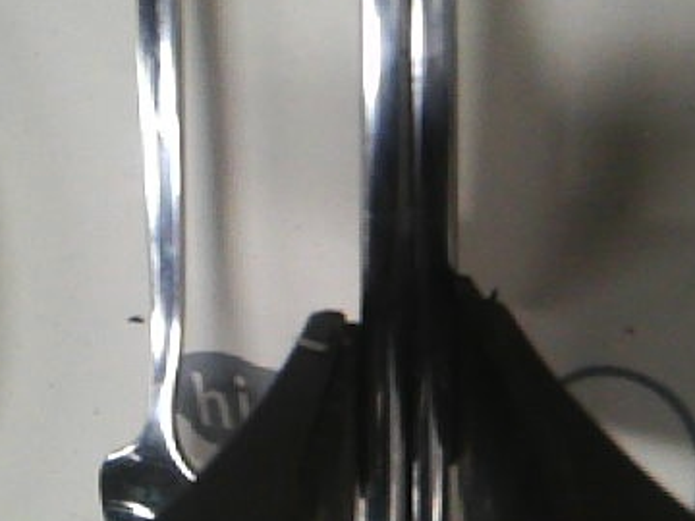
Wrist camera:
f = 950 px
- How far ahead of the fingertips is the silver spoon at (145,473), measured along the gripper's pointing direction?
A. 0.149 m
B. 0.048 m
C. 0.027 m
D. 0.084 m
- C
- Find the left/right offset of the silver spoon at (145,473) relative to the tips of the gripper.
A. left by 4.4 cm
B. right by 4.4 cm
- A
